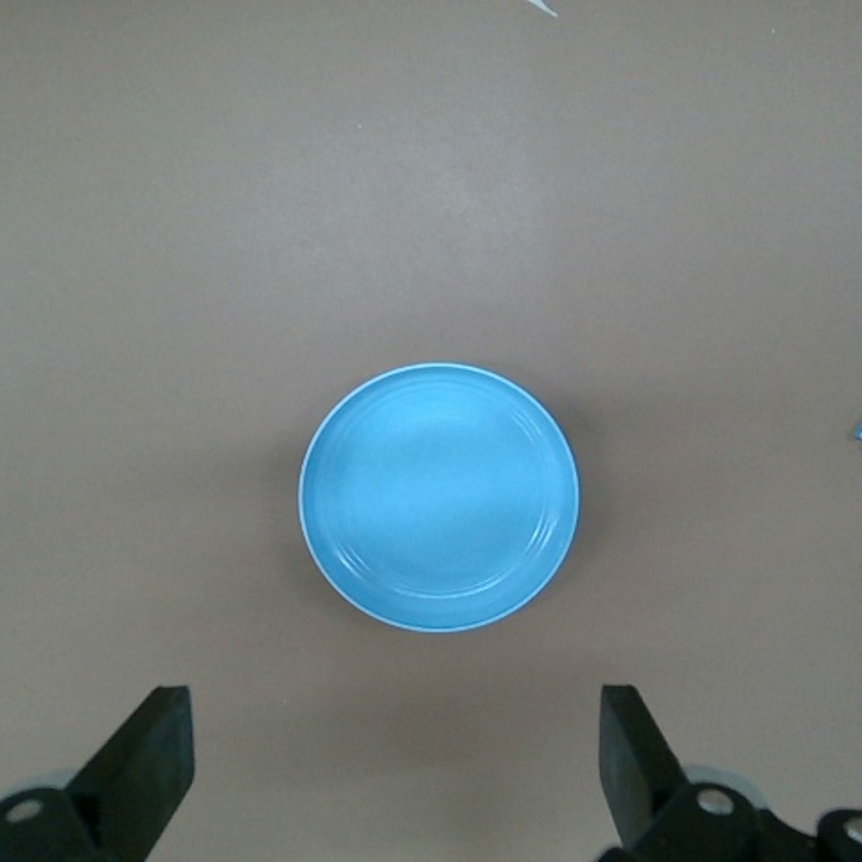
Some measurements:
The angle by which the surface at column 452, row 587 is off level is 16°.
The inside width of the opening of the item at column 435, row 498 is 7 in.
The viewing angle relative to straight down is 10°.
